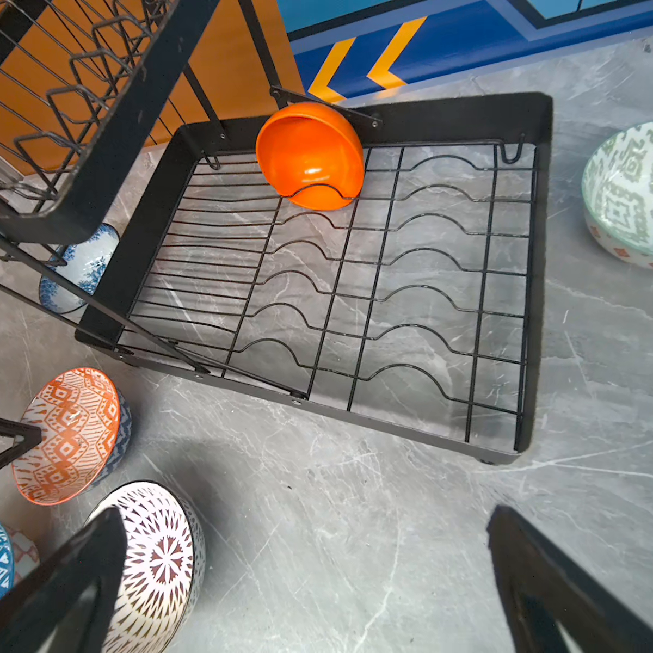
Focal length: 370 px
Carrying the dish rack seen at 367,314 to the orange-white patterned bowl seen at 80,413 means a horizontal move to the left in the frame.
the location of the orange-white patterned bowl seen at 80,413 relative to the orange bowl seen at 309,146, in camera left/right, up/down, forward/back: 0.237 metres to the left, 0.255 metres down and 0.012 metres forward
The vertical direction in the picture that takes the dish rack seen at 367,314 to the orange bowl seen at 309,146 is up.
